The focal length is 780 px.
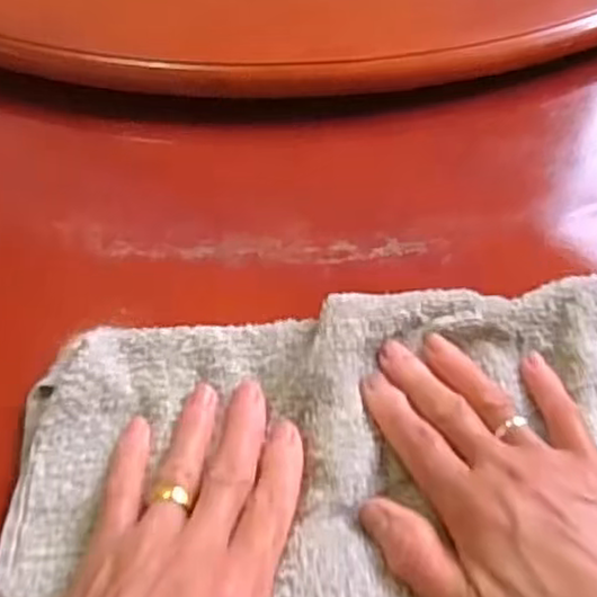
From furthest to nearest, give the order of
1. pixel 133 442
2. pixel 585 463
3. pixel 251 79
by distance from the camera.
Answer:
pixel 251 79 > pixel 133 442 > pixel 585 463

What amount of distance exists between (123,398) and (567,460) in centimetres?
20.0

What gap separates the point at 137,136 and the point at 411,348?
291 millimetres

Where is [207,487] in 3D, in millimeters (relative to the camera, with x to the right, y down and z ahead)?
(-38, 78, 339)

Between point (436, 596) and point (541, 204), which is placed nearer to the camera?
point (436, 596)

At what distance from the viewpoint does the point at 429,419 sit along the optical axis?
1.145 feet

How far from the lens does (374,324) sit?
0.387m

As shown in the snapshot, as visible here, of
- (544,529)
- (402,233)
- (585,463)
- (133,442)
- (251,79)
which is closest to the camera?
(544,529)

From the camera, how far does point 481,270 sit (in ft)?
1.393

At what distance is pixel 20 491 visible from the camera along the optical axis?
0.352m

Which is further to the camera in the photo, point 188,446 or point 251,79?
point 251,79

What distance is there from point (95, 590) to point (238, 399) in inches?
4.21

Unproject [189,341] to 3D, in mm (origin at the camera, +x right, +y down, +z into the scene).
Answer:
(-54, 20, 393)

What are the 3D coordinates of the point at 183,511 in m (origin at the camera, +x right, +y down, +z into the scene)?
(-0.048, 0.086, 0.333)

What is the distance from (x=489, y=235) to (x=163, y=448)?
21.5cm

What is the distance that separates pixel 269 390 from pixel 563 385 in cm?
13.8

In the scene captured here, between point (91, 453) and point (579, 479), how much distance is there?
0.690 feet

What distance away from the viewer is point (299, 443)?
36.1 cm

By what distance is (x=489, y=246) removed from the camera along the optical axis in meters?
0.438

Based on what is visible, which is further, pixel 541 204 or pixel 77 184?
pixel 77 184

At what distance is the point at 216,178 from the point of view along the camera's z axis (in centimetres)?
53.4

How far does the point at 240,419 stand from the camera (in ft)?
1.206

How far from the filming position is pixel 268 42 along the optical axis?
529 mm
